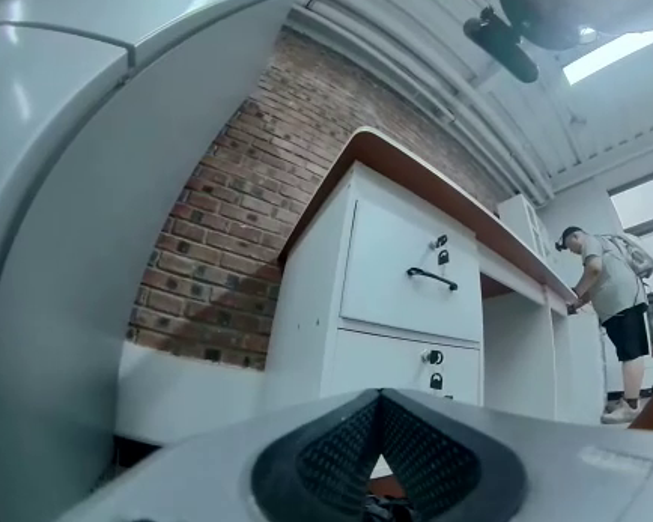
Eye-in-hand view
**Question:** What is the distance between the camera and pixel (x=229, y=232)? Measure in centimetres. Just the number.
**Answer:** 78.4

**Question:** Is it pixel (x=203, y=390) or pixel (x=419, y=178) that's farther from the camera?
**Answer:** pixel (x=203, y=390)

**Question:** Tell me the distance from the viewpoint to pixel (x=572, y=328). Measure in centimetres. Just the number.
**Answer:** 125.0

